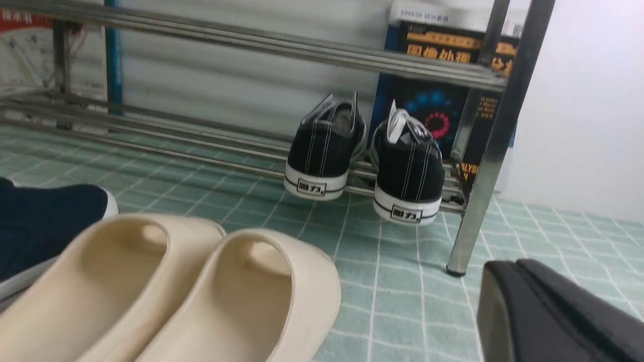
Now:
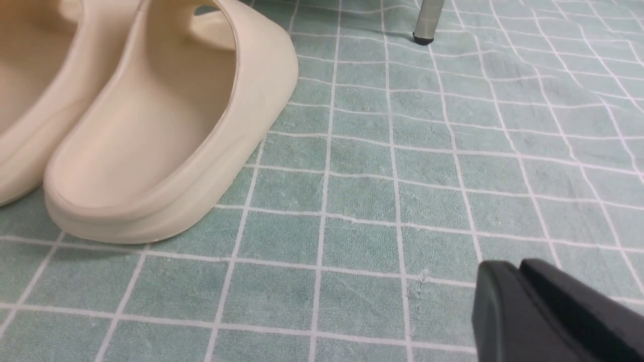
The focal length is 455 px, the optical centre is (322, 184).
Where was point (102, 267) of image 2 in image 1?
out of view
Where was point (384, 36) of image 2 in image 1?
[420, 266]
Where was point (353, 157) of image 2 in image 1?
out of view
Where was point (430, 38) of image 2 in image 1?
[463, 272]
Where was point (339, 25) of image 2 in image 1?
[379, 253]
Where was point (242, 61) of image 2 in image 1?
[295, 300]
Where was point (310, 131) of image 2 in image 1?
out of view
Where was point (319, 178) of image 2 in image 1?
out of view
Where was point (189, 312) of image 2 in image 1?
out of view
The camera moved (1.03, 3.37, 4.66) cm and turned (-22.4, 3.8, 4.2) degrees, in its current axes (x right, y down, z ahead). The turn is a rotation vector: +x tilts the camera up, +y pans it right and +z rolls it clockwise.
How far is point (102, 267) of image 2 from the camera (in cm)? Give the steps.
Match in image 1: out of view, so can't triangulate
Depth ≈ 24.9 cm
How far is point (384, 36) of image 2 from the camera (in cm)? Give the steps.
Match in image 1: (420, 266)
Lens distortion: small
Without the rotation = (420, 266) rotated by (22.4, -3.8, -4.2) degrees = (388, 80)
Parallax in y = 80 - 36 = 44 px
Pixels from centre = 80 - 184 = -104 px
Depth = (focal length * move down - pixels from centre * move ahead) / parallax = (455 * 3.37 - (-104) * 4.66) / 44 = (1533.35 - (-484.64)) / 44 = 2017.99 / 44 = 45.9 cm
